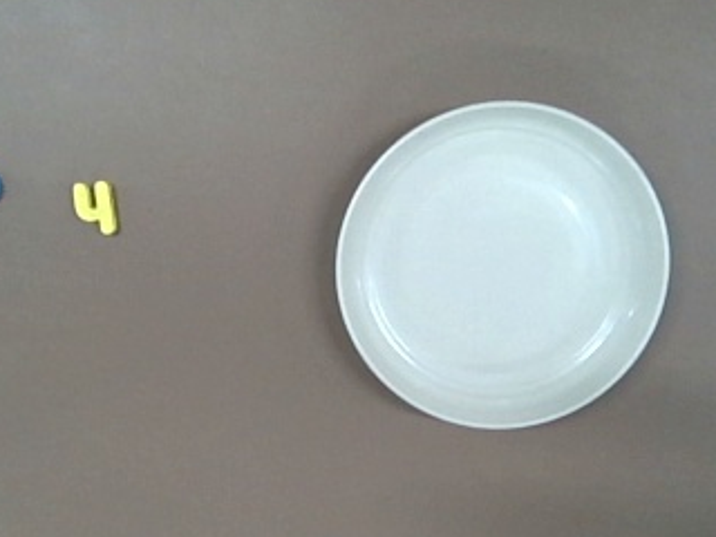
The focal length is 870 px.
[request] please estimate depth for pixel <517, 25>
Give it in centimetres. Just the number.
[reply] 53.5
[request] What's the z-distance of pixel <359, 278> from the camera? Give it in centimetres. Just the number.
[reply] 54.4
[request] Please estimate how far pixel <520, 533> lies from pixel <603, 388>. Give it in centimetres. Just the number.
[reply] 11.7
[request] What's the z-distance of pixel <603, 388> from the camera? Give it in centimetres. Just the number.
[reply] 53.6
